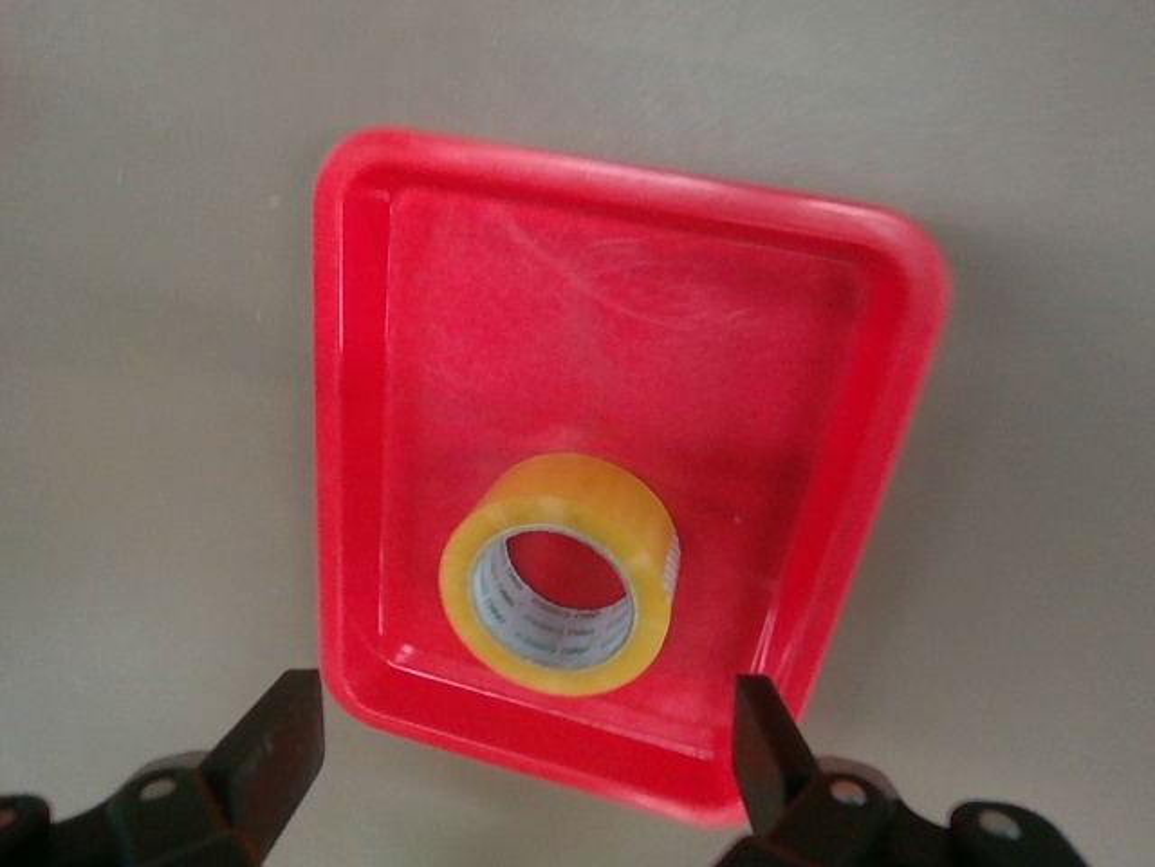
(1) Determine whether the tape @ (551,649) is narrower than 2 inches.
Solution: No.
(2) Range to the tape @ (551,649)?
Solution: 14.1 inches.
(3) Can you estimate how far the tape @ (551,649) is from the red tray @ (719,338)?
Solution: 7.0 inches.
